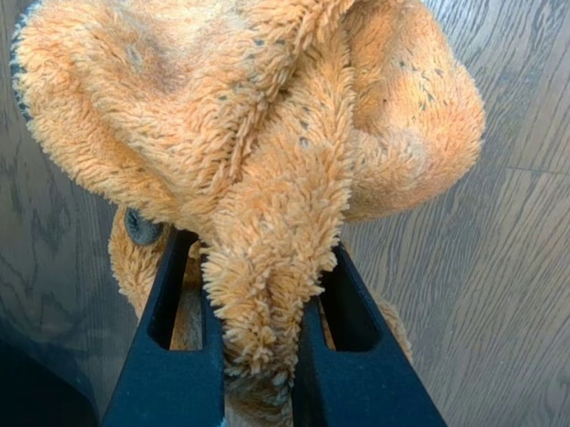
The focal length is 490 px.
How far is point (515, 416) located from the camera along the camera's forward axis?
1.911 ft

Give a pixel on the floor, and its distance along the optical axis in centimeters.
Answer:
(569, 246), 48.1 centimeters

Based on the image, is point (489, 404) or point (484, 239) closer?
point (484, 239)

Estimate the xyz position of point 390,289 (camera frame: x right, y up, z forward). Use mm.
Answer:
(97, -72, 478)

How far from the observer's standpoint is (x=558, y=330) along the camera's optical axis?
20.73 inches

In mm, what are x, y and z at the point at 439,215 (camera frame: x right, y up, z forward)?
(131, -1, 447)

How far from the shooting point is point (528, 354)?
0.539m

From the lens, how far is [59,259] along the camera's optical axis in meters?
0.444

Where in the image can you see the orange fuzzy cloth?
(252, 111)

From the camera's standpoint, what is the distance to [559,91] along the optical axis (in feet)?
1.350

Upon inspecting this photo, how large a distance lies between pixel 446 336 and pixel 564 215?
0.507 ft

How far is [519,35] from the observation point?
38.8cm

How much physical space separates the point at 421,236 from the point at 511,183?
84mm

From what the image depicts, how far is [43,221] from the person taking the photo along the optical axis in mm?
427

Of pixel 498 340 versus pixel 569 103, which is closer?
pixel 569 103

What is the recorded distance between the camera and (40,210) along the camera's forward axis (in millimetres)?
422

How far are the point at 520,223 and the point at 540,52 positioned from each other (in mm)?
146

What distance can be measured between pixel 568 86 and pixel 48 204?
1.451 feet
